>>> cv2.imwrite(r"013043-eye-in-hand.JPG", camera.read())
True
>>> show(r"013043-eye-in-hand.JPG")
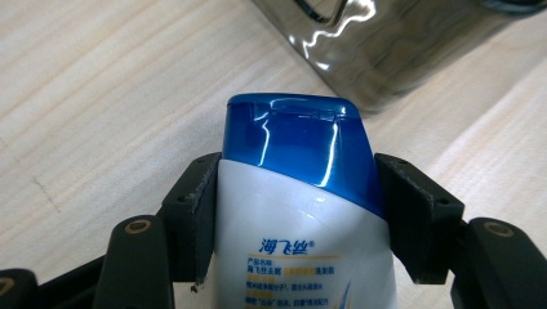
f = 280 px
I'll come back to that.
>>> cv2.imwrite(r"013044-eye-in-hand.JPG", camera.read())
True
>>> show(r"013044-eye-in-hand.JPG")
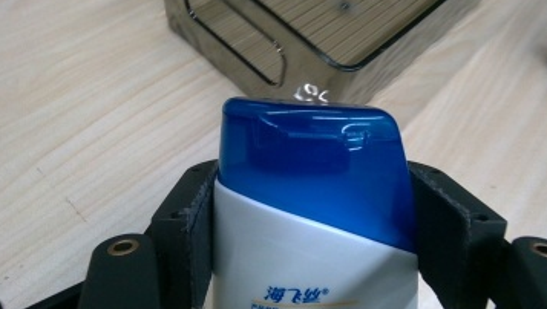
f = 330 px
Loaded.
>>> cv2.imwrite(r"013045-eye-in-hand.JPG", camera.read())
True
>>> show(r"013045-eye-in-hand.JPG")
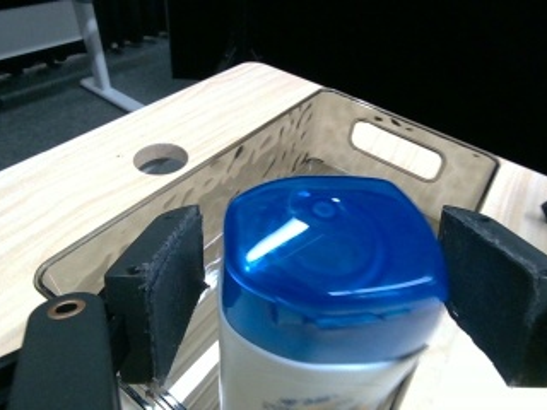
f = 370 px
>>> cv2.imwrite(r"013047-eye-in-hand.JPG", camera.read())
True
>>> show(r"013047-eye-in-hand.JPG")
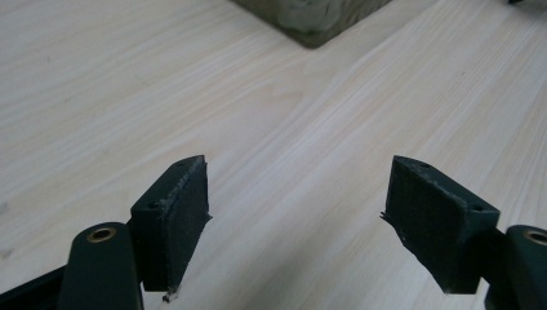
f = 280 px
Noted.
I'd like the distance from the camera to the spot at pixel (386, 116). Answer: 20.1 cm
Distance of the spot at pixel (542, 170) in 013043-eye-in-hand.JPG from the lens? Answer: 12.6 cm
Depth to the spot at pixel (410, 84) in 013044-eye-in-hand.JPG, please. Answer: 25.5 cm
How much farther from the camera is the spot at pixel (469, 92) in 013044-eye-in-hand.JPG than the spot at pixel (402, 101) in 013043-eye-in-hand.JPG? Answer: 13.1 cm
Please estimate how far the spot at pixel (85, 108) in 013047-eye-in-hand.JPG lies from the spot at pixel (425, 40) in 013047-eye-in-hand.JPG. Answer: 28.6 cm
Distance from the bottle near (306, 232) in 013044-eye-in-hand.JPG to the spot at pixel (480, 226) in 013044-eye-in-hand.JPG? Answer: 3.6 cm
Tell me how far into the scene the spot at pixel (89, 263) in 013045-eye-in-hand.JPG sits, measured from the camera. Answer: 19.0 cm
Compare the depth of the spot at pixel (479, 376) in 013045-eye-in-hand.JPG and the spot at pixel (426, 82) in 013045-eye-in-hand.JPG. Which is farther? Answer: the spot at pixel (426, 82) in 013045-eye-in-hand.JPG
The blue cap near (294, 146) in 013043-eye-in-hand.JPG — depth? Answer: 8.0 cm
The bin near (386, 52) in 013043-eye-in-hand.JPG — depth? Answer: 8.1 cm
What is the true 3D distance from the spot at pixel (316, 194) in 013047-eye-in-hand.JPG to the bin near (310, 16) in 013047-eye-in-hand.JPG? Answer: 14.1 cm
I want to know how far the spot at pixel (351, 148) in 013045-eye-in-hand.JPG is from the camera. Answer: 34.2 cm
